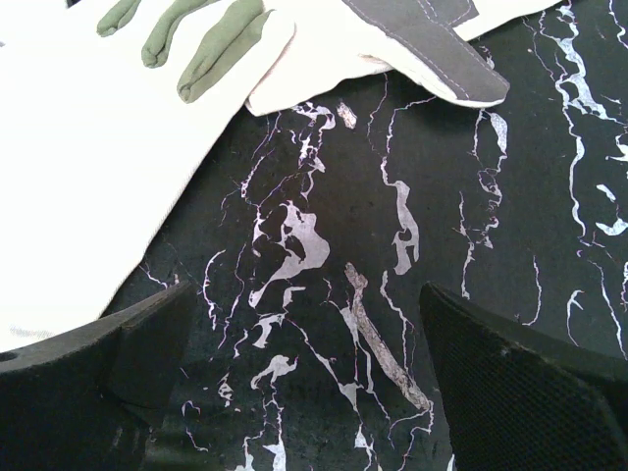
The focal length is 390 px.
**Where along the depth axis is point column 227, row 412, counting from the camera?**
0.171m

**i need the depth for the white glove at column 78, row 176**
0.198m

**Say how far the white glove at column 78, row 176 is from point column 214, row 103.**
0.080m

